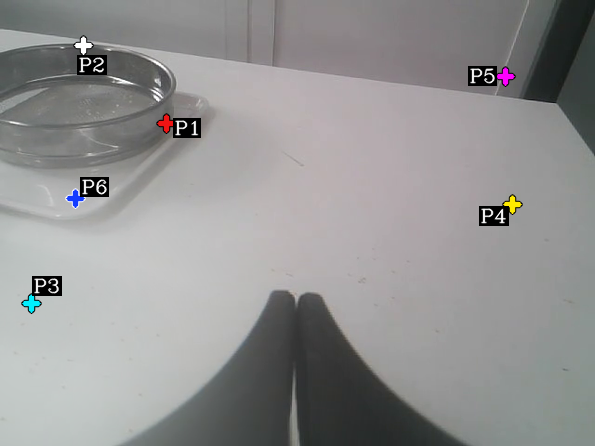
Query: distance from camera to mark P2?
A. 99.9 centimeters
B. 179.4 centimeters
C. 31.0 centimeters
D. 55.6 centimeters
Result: D
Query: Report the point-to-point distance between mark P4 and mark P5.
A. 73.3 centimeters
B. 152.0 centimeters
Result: A
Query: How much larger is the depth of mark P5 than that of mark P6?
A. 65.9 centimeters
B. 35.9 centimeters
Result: A
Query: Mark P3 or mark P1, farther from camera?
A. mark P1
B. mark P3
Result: A
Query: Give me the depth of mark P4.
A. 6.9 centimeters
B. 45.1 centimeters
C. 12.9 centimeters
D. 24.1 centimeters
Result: B
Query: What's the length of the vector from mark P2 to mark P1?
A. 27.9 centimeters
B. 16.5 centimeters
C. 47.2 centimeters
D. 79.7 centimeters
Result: B
